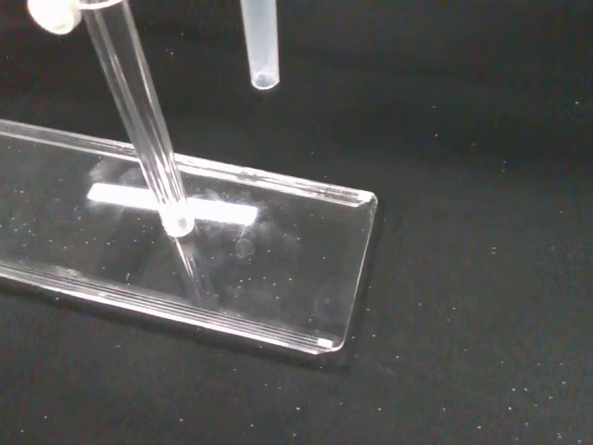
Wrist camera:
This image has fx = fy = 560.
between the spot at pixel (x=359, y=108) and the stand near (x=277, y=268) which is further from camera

the spot at pixel (x=359, y=108)

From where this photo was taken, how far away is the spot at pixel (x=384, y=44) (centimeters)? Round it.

39 centimeters

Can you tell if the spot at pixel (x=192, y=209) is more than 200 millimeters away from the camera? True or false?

true

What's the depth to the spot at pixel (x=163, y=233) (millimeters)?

297 millimeters

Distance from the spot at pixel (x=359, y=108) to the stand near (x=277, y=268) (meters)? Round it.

0.13 meters

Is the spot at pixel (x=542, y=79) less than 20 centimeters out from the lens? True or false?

false

